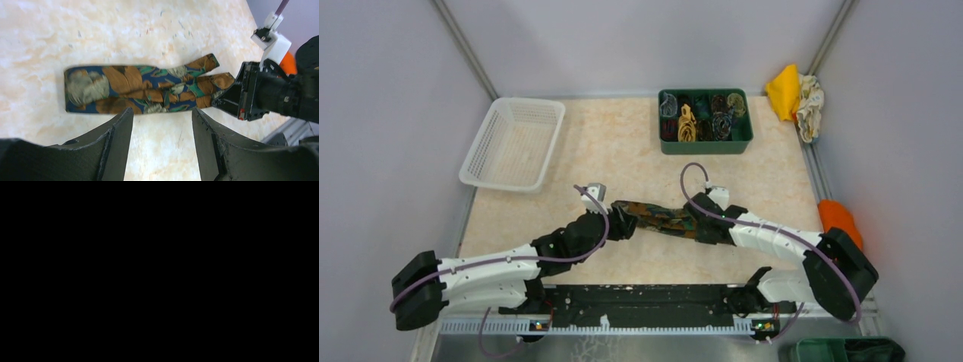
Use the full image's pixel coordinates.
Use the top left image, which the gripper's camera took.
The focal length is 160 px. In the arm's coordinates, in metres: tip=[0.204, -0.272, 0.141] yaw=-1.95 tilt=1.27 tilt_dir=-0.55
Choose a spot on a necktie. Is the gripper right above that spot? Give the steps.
Necktie: at (143, 88)
Spot straight below the gripper: (123, 127)
Offset right in the image ≈ 0.026 m
Offset up in the image ≈ 0.067 m
Image right, in the arm's axes = (cos(yaw), sin(yaw)) = (cos(-1.95), sin(-1.95)) = (-0.370, -0.929)
Image up, in the arm's axes = (-sin(yaw), cos(yaw)) = (0.929, -0.370)
Move = offset right * image right + offset up * image up = 0.026 * (-0.370, -0.929) + 0.067 * (0.929, -0.370) = (0.053, -0.049) m
New position = tip + move = (0.204, -0.272) + (0.053, -0.049) = (0.257, -0.321) m
Length of the move = sqrt(0.053^2 + (-0.049)^2) = 0.072 m
Lined up (within 0.02 m)? 0.072 >= 0.02, so no
